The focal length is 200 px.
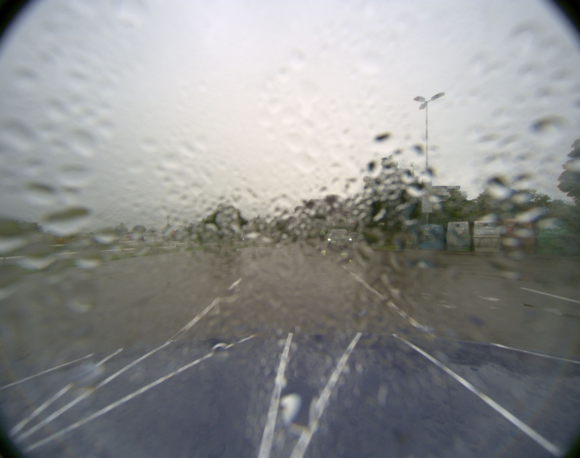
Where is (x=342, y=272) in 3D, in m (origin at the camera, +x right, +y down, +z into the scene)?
(1.98, 1.58, 7.84)

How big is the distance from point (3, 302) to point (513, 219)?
20609mm

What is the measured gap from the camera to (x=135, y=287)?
631cm

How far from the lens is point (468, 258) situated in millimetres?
10129

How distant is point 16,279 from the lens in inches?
293

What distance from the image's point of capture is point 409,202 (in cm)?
1622

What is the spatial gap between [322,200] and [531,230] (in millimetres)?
58523

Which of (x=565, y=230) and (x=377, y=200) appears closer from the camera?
(x=565, y=230)

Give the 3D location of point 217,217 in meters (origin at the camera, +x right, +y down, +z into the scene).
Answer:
(-8.63, -1.68, 23.94)

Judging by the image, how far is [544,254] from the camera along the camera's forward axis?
937 centimetres

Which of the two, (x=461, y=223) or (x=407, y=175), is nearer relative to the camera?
(x=461, y=223)

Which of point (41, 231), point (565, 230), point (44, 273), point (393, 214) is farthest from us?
point (41, 231)

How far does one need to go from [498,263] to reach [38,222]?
2972 inches

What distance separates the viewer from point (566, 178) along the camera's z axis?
11901mm

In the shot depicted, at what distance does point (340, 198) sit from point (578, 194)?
5562 cm

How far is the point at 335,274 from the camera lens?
299 inches

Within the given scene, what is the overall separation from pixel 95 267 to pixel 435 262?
18.2 metres

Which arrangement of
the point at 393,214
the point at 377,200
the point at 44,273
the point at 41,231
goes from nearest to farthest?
the point at 44,273
the point at 393,214
the point at 377,200
the point at 41,231

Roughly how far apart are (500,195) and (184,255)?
57.7 metres

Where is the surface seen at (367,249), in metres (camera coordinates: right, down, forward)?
(5.80, 1.42, 15.56)

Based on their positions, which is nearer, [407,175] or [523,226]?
[523,226]

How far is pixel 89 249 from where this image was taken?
2539 centimetres

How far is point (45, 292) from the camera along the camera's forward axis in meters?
5.82
